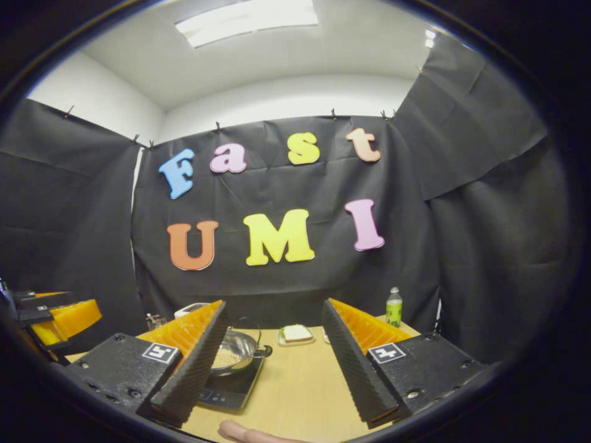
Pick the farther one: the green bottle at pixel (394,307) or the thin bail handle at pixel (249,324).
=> thin bail handle
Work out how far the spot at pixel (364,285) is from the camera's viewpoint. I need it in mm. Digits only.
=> 963
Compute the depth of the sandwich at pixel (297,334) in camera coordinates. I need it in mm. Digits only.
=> 676
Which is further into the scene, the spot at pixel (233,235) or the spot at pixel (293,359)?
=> spot at pixel (233,235)
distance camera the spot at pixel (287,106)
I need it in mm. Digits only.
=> 1670
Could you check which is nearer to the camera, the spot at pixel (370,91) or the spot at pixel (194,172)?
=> spot at pixel (194,172)
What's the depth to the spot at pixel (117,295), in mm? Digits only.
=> 644
